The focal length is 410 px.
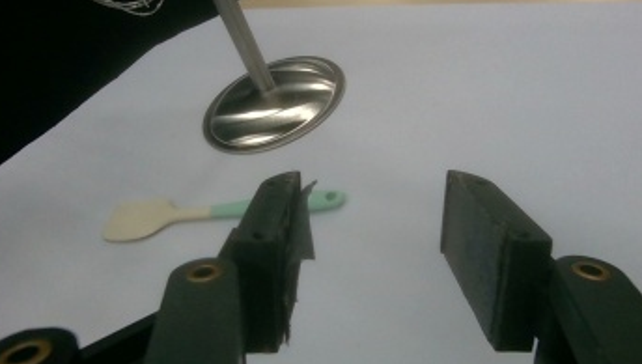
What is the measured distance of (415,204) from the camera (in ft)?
0.867

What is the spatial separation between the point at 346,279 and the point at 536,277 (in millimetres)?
179

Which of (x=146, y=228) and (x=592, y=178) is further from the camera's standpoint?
(x=146, y=228)

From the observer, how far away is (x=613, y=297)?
6.0cm

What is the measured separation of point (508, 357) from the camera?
0.188 meters

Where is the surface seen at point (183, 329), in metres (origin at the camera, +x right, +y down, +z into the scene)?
(-0.019, 0.021, 0.058)

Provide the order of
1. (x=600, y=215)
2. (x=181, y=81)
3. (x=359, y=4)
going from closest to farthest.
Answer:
(x=600, y=215), (x=181, y=81), (x=359, y=4)

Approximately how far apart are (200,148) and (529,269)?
13.67 inches

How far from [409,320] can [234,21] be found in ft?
0.886

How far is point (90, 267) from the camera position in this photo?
315 millimetres

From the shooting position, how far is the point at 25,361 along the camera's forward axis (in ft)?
0.187

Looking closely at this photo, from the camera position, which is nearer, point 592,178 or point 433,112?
point 592,178

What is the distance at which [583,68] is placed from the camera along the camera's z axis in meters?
0.305

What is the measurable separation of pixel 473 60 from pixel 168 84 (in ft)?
1.128

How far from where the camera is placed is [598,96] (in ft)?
0.922

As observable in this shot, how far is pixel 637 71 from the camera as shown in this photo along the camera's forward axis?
0.285m

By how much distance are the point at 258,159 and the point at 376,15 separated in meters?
0.237

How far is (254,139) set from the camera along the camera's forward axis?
1.170 ft

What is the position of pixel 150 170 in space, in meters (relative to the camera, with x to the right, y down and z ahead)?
(-0.157, -0.011, 0.379)

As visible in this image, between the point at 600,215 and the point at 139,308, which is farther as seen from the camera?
the point at 139,308

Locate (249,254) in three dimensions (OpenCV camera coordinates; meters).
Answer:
(-0.013, 0.013, 0.075)

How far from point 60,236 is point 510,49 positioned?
0.422 meters

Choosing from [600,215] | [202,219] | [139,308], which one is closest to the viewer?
[600,215]
